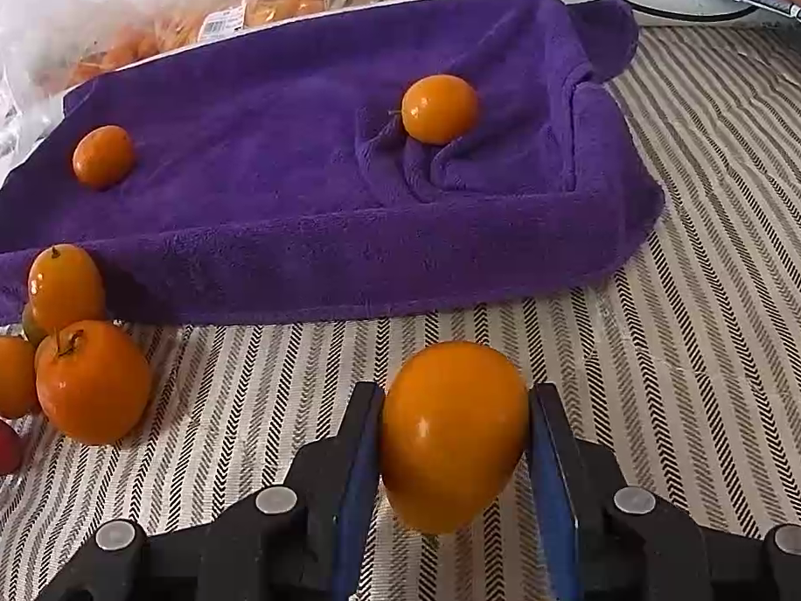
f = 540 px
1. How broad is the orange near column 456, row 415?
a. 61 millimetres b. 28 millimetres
b
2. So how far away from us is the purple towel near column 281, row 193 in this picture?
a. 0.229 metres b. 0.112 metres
a
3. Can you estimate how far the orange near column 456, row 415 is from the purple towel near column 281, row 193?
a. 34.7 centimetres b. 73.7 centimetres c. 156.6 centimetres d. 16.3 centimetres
d
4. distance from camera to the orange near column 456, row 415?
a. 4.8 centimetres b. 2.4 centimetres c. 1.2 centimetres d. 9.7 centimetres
d
